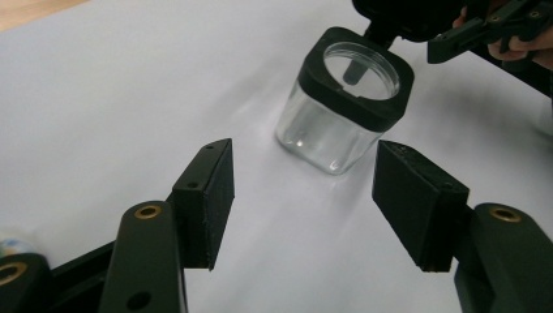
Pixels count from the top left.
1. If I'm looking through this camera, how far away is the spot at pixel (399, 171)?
9.0 cm
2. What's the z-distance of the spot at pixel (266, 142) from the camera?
24.2 cm
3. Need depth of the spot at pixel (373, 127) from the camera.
18.2 cm
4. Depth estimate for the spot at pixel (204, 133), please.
23.1 cm
